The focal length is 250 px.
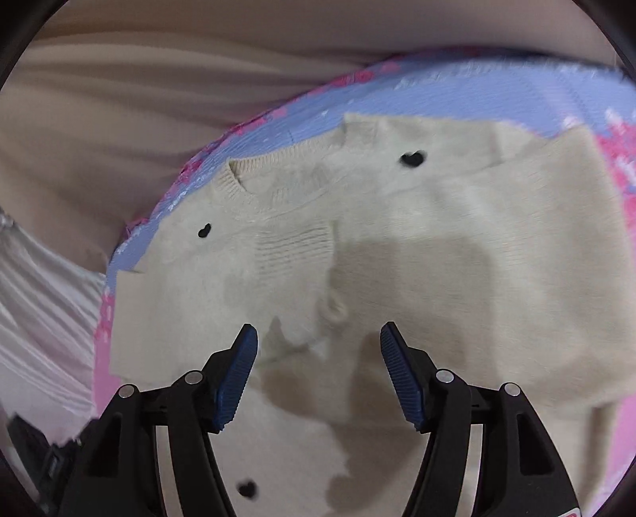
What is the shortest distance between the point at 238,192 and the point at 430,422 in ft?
0.858

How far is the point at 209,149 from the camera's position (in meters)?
0.415

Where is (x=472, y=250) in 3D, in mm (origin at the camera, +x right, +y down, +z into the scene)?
(89, -10, 124)

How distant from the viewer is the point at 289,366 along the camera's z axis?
6.03 inches

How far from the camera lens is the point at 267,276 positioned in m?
0.189

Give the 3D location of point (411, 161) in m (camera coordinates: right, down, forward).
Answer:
(0.069, -0.079, 0.164)

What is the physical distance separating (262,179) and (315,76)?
0.230m

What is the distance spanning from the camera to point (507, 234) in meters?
0.115

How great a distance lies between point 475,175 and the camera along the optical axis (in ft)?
0.444

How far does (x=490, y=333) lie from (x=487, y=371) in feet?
0.067

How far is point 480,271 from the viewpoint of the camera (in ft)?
0.385

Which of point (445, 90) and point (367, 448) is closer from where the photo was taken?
point (367, 448)

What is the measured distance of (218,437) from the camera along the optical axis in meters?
0.154

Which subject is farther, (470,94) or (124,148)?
(124,148)

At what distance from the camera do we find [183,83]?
25.8 centimetres

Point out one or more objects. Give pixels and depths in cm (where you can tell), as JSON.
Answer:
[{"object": "ribbed cuffs", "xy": [294, 251], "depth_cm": 18.5}, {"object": "neckline", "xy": [239, 179], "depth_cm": 25.6}, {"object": "sheet", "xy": [457, 92], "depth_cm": 17.3}, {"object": "white pleated cloth", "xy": [36, 298]}]

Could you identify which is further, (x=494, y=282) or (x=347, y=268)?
(x=347, y=268)

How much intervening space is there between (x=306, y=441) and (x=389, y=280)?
0.114m
